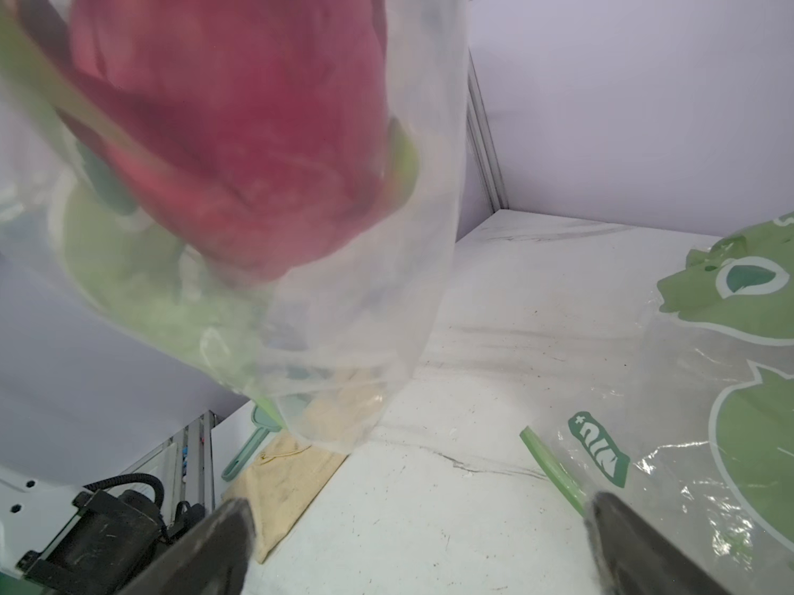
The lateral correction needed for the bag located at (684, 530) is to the right.
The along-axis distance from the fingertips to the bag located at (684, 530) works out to 0.075 metres.
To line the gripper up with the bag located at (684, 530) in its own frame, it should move 0.160 metres right and 0.117 metres down.
